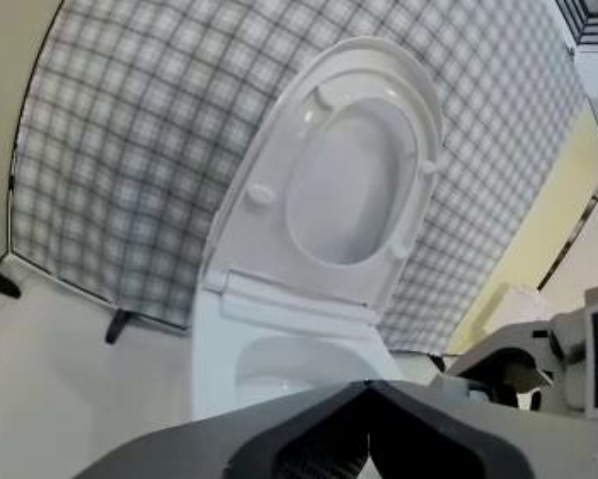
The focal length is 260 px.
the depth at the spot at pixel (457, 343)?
Looking through the camera, the spot at pixel (457, 343) is about 1.242 meters away.
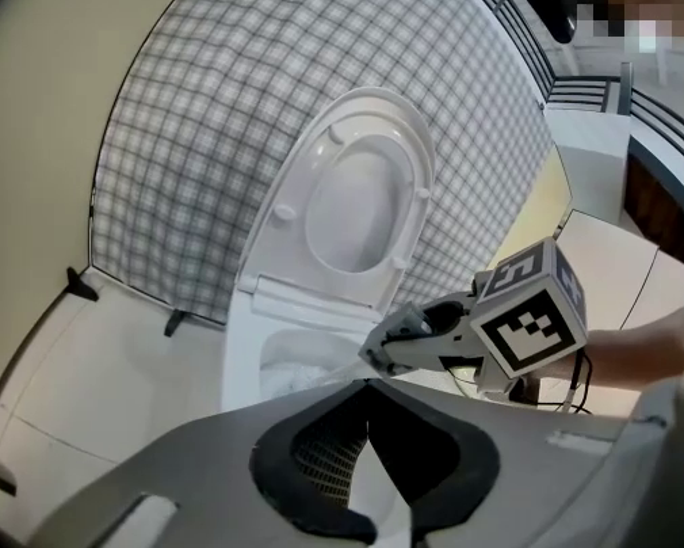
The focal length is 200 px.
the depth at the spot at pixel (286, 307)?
Looking through the camera, the spot at pixel (286, 307) is about 0.420 meters away.
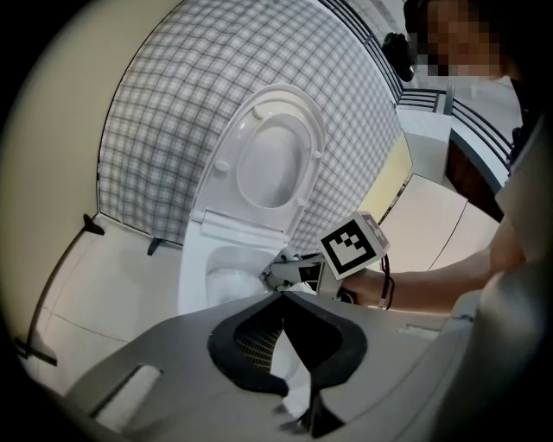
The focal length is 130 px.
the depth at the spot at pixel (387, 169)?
Looking through the camera, the spot at pixel (387, 169) is about 1.048 meters away.
